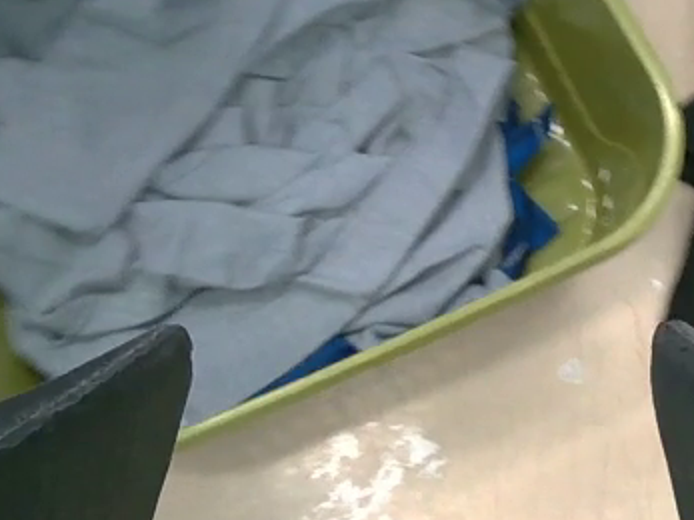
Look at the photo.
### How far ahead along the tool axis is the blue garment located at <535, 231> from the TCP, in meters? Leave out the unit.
0.247

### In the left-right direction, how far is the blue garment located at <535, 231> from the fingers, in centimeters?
5.7 to the right

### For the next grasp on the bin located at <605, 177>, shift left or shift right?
right

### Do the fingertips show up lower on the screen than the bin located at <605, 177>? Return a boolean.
true

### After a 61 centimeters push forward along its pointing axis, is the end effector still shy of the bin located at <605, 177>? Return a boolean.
false

